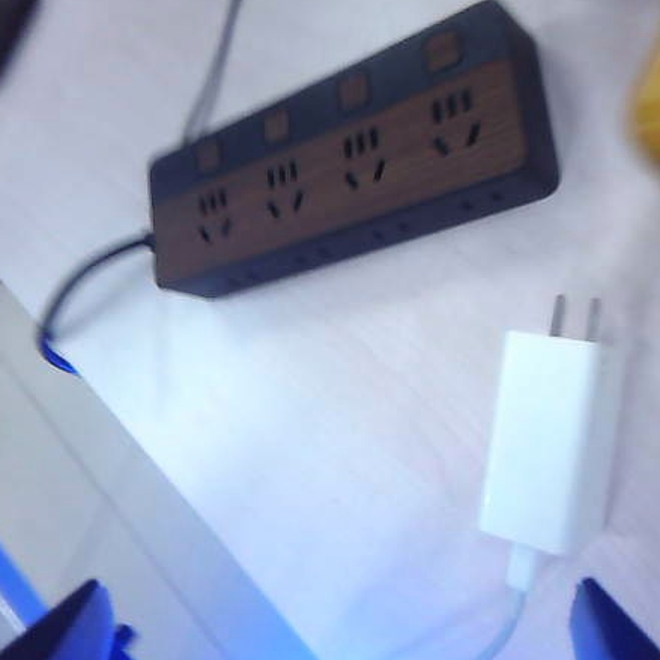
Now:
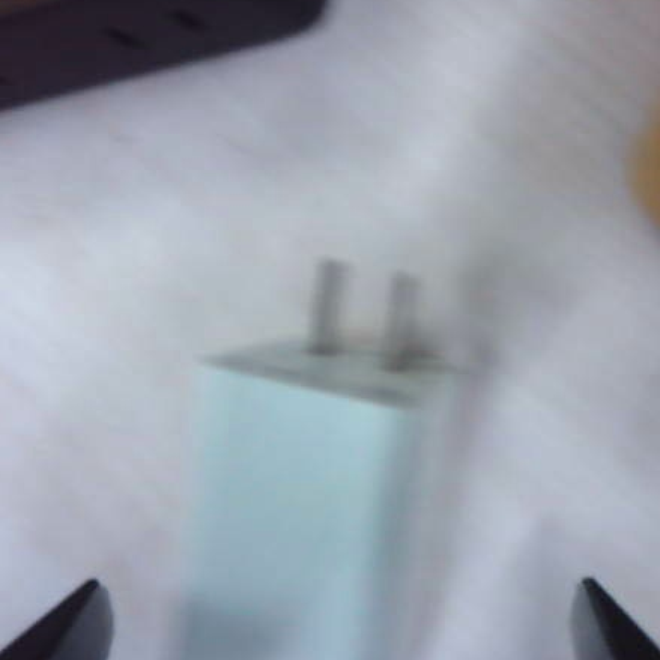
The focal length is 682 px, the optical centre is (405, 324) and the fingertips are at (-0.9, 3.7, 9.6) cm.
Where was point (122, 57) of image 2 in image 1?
[466, 214]
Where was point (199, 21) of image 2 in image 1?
[500, 197]
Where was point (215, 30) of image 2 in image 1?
[506, 200]
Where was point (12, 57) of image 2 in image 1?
[419, 217]
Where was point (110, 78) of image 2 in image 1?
[458, 223]
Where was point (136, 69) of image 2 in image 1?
[469, 219]
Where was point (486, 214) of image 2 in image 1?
[640, 273]
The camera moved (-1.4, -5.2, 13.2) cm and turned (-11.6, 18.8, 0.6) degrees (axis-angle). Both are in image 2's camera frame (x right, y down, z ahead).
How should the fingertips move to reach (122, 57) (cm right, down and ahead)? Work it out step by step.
In image 1: (466, 214)
Lens distortion: small
Corrected for the turn = (466, 214) rotated by (11.6, -18.8, -0.6) degrees = (233, 60)
Disparity in x = 233 - 122 = 111 px
Pixels from centre = 233 - 405 = -172 px
Depth = (focal length * move right - pixels from centre * move ahead) / disparity = (682 * (-1.4) - (-172) * 13.2) / 111 = (-954.8 - (-2270.4)) / 111 = 1315.6 / 111 = 11.9 cm
Right of the camera = (x - centre x) * depth / focal length = (122 - 405) * 11.9 / 682 = -4.9 cm
Down from the camera = (y - centre y) * depth / focal length = (57 - 324) * 11.9 / 682 = -4.7 cm
Offset = (right, down, depth) - fingertips = (-4.9, -4.7, 11.9) - (-0.9, 3.7, 9.6) = (-4.0, -8.4, 2.3) cm
Between the fingers? no
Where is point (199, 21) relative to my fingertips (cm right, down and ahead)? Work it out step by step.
In image 1: (500, 197)
Lens distortion: small
Corrected for the turn = (500, 197) rotated by (11.6, -18.8, -0.6) degrees = (270, 43)
Disparity in x = 270 - 199 = 71 px
Pixels from centre = 270 - 405 = -135 px
Depth = (focal length * move right - pixels from centre * move ahead) / disparity = (682 * (-1.4) - (-135) * 13.2) / 71 = (-954.8 - (-1782)) / 71 = 827.2 / 71 = 11.7 cm
Right of the camera = (x - centre x) * depth / focal length = (199 - 405) * 11.7 / 682 = -3.5 cm
Down from the camera = (y - centre y) * depth / focal length = (21 - 324) * 11.7 / 682 = -5.2 cm
Offset = (right, down, depth) - fingertips = (-3.5, -5.2, 11.7) - (-0.9, 3.7, 9.6) = (-2.6, -8.9, 2.1) cm
Between the fingers? no
